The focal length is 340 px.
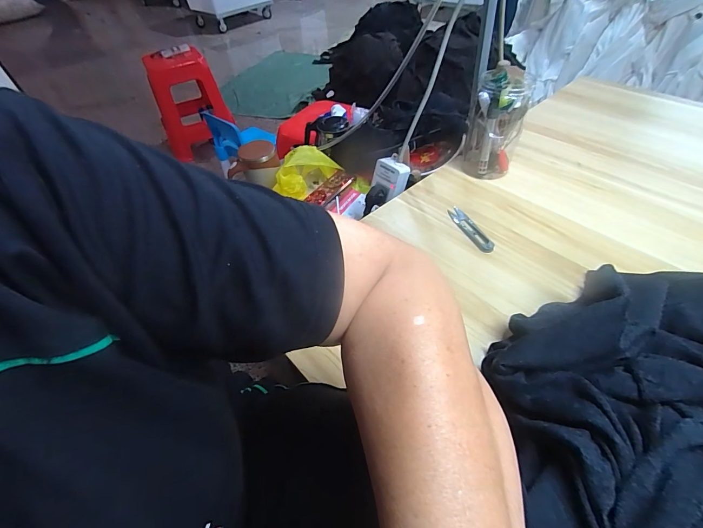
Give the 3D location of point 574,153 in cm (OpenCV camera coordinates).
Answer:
(41.9, -20.7, 63.5)

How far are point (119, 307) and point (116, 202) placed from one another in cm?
4.2

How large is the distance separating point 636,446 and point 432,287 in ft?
0.684

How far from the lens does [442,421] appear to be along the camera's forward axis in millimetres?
159

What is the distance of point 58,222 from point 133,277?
0.032 metres

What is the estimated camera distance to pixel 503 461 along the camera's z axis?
0.166 metres

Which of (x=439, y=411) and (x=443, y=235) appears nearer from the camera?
(x=439, y=411)

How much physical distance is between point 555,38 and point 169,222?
242.6 cm

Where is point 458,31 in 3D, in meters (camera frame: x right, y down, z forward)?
(0.507, -1.102, 1.604)

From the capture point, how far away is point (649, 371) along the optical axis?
0.308m

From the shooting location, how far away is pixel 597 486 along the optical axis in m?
0.229

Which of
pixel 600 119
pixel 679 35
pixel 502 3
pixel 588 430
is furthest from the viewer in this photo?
pixel 679 35

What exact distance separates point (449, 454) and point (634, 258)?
0.467m

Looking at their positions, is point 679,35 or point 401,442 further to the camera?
point 679,35

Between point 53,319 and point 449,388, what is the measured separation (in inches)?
6.58

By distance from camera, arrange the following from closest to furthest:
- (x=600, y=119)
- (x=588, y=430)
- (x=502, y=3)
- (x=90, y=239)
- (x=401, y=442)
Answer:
(x=90, y=239) → (x=401, y=442) → (x=588, y=430) → (x=502, y=3) → (x=600, y=119)

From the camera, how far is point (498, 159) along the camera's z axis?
1.983ft

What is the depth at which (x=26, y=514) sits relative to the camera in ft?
0.413

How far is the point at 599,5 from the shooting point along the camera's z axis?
174.7 centimetres

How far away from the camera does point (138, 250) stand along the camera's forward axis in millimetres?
137

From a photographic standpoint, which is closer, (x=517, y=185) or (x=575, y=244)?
(x=575, y=244)

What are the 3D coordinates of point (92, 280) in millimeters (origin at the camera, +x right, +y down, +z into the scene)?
(-99, 6, 130)

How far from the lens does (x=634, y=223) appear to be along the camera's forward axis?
510 mm
